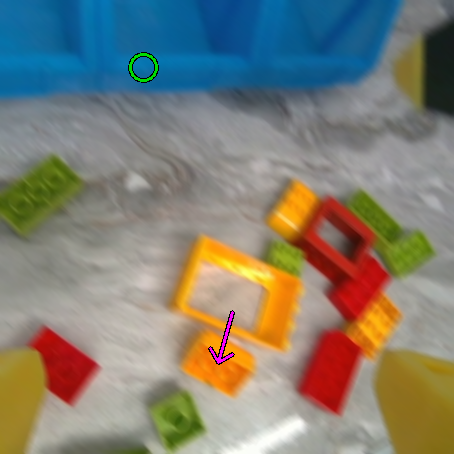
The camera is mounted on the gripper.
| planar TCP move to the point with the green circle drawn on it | left 2.2 in, up 2.3 in |
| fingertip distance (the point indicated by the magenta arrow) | 8.3 in |
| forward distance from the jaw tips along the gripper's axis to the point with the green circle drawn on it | 10.8 in |
